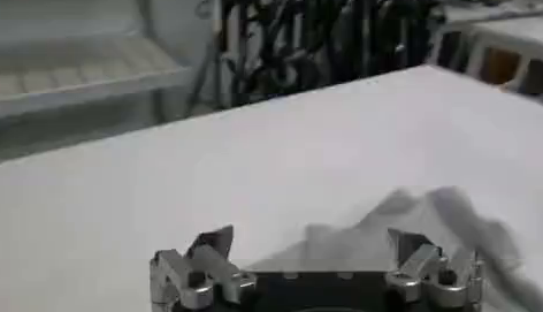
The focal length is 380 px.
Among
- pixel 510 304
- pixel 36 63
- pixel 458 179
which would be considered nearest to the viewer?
pixel 510 304

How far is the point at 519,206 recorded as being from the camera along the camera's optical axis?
44.0cm

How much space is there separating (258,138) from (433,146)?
0.857 ft

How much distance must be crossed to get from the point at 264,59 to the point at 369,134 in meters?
0.621

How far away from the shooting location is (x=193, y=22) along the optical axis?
125.2 cm

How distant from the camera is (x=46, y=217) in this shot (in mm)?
397

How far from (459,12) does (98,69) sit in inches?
63.40

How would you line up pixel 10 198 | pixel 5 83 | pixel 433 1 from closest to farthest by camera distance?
pixel 10 198 → pixel 5 83 → pixel 433 1

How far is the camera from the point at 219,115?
61.3 cm

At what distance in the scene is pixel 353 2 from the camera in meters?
1.465

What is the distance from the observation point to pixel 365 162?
0.509 m

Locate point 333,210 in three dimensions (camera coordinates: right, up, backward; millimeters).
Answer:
(69, -60, -424)

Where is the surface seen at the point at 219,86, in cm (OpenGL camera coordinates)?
(-12.5, 16.8, -92.4)

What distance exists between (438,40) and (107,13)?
1.316m

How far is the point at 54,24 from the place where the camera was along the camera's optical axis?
3.525 feet

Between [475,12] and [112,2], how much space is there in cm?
160.8

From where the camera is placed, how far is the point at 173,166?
0.485 metres

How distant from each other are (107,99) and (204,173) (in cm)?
88.0

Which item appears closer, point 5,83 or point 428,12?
point 5,83

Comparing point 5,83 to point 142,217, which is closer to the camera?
point 142,217

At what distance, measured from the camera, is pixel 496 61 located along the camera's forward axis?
2.340 m

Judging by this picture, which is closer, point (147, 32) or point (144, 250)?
point (144, 250)

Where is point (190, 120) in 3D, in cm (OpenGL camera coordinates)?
(-12.5, 5.5, -59.3)
